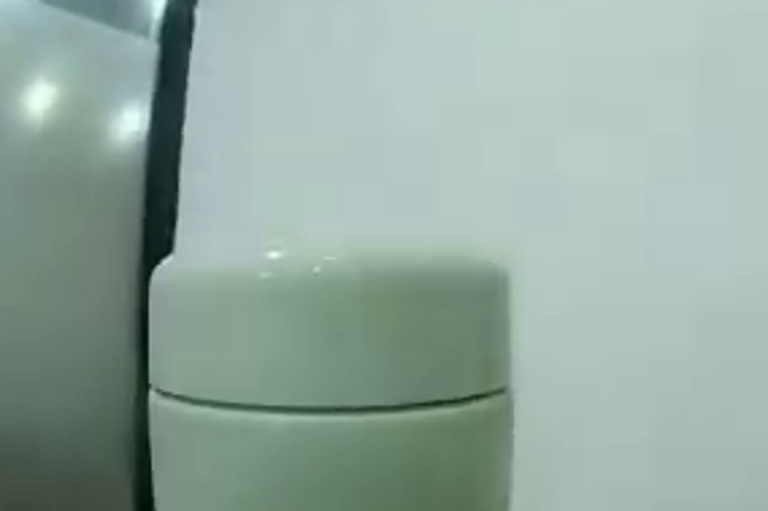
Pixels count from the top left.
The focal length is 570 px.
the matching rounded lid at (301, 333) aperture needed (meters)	0.018
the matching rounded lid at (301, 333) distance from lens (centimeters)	6.6
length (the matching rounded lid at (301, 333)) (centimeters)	5.0
